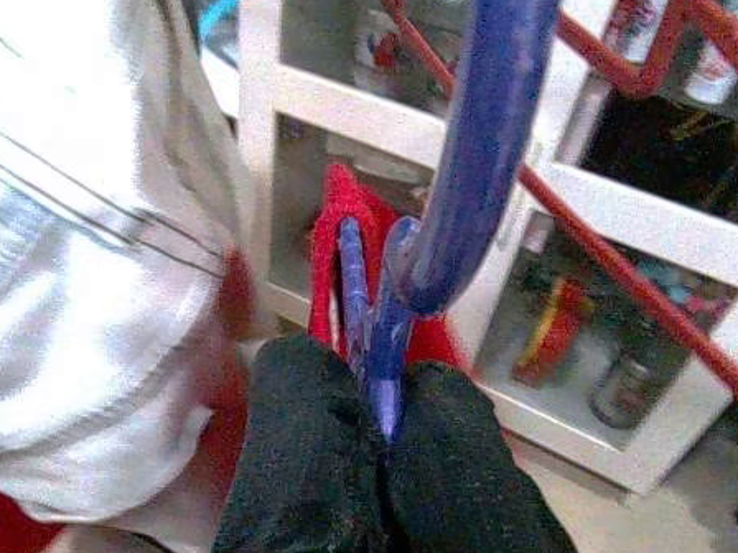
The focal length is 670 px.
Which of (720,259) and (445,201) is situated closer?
(445,201)

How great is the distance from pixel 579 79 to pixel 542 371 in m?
0.466

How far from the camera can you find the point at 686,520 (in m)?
0.970

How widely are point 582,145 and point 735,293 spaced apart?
24.2 centimetres

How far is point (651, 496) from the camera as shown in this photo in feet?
3.265

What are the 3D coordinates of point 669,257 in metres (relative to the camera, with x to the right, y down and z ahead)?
(0.343, -0.020, 0.797)

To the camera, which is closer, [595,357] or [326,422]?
[326,422]

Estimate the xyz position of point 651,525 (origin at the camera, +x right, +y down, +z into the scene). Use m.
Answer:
(0.399, 0.355, 0.959)

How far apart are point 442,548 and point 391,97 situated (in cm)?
85.9

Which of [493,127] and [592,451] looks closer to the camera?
[493,127]

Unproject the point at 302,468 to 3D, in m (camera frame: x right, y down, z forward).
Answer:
(-0.006, 0.018, 0.062)

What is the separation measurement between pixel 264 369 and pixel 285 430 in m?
0.014

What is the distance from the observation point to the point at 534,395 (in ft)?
3.350

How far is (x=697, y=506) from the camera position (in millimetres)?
988

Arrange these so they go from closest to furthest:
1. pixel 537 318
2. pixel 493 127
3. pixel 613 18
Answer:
pixel 493 127
pixel 613 18
pixel 537 318

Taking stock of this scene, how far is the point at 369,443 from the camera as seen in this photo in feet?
0.227

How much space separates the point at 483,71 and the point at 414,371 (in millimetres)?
41

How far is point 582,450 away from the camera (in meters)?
0.990

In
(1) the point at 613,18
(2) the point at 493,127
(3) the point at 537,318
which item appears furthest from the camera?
(3) the point at 537,318

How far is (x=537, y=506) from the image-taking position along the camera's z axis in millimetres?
65

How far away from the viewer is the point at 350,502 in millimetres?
60

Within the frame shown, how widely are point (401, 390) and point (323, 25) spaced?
87.4 cm

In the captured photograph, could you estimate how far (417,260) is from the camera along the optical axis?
2.43 inches
